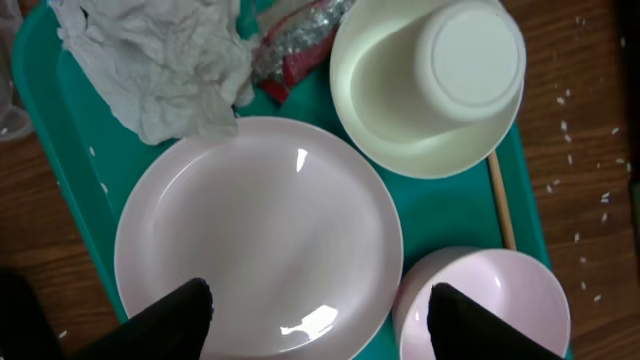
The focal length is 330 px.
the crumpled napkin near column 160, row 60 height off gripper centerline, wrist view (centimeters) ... 5 up
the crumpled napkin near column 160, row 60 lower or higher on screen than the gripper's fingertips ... higher
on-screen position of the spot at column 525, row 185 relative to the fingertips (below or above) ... above
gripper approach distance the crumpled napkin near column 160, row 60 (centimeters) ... 11
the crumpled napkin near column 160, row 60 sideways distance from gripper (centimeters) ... 8 to the left
